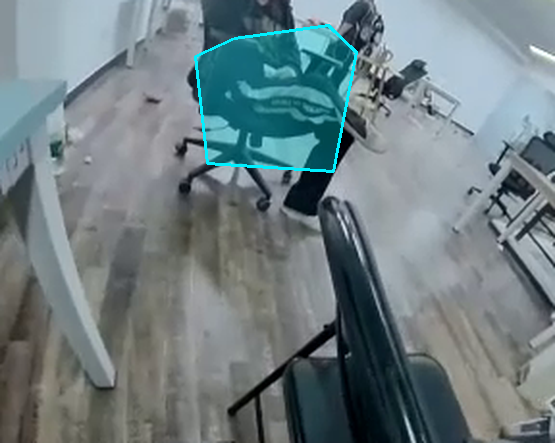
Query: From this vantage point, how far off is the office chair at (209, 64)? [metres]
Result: 1.33
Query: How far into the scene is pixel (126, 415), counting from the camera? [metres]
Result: 0.69
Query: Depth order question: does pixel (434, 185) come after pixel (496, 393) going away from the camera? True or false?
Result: true
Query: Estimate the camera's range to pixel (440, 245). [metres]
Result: 1.93
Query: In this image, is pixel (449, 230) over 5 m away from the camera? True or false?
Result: false
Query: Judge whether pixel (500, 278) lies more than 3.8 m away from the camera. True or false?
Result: false
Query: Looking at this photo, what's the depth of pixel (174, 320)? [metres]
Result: 0.96
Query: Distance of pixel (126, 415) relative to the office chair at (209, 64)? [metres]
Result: 1.38
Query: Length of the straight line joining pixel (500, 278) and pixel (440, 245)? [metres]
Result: 0.62
